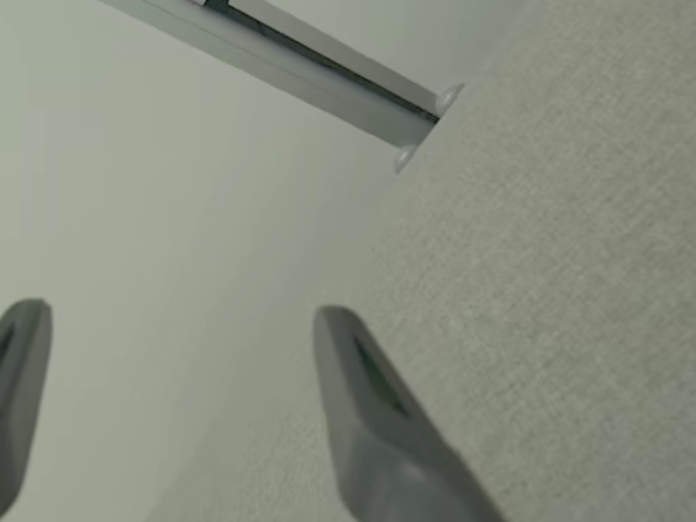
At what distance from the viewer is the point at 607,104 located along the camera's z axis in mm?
272

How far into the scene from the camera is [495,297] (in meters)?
0.27

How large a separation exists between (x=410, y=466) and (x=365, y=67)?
2.030 ft

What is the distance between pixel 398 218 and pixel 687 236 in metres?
0.19

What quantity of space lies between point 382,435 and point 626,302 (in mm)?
157

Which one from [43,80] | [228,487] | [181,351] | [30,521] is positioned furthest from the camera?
[30,521]

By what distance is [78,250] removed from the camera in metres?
0.73

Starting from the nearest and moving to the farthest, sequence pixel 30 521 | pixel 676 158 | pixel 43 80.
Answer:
pixel 676 158 < pixel 43 80 < pixel 30 521

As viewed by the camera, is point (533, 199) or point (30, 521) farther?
point (30, 521)

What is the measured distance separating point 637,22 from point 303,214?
491 millimetres

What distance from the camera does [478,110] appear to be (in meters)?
0.37

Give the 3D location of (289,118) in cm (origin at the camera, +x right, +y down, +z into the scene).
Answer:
(-6.0, -14.2, 68.0)

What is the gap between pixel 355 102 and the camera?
684 millimetres

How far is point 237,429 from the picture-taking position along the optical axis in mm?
451

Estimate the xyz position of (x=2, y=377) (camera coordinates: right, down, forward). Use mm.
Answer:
(-45, 15, 80)

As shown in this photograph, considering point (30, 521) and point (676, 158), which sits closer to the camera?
point (676, 158)

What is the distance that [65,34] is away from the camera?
0.60 m

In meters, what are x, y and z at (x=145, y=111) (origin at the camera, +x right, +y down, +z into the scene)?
(-0.201, -0.151, 0.652)

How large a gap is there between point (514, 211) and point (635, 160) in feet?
0.18

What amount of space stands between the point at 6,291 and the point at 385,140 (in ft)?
1.54

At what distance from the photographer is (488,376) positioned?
255mm

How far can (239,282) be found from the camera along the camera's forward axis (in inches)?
30.85

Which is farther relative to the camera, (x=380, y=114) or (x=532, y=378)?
(x=380, y=114)
